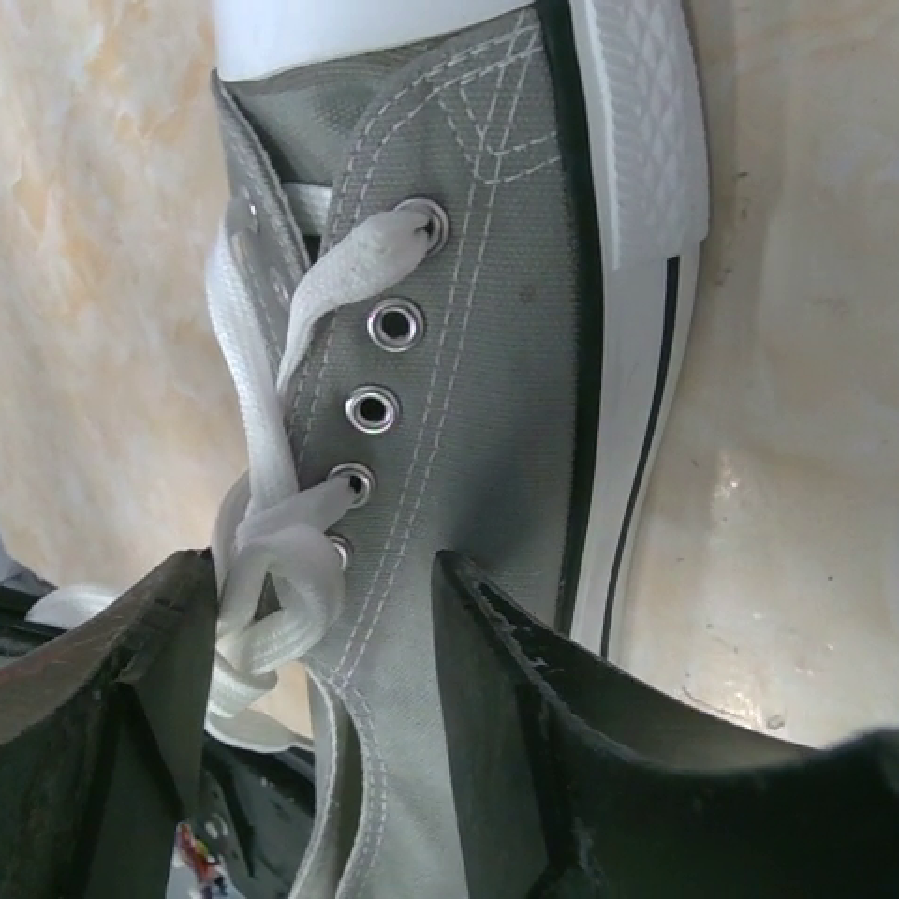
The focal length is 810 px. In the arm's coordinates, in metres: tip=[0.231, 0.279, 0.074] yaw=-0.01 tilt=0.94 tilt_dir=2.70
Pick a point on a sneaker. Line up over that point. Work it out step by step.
Sneaker: pixel (452, 266)
Where the gripper would land: (317, 566)
Error right in the picture ≈ 0.009 m
Error up in the picture ≈ 0.055 m
Picture right, in the arm's axes = (cos(yaw), sin(yaw)) = (cos(-0.01), sin(-0.01)) = (1.000, -0.010)
Picture up, in the arm's axes = (-sin(yaw), cos(yaw)) = (0.010, 1.000)
Move = error right × picture right + error up × picture up = 0.009 × (1.000, -0.010) + 0.055 × (0.010, 1.000) = (0.010, 0.055) m
Target = tip + move = (0.231, 0.279) + (0.010, 0.055) = (0.241, 0.334) m
Length of the move = √(0.010² + 0.055²) = 0.056 m
Lined up to begin with (within 0.02 m)? 0.056 ≥ 0.02, so no
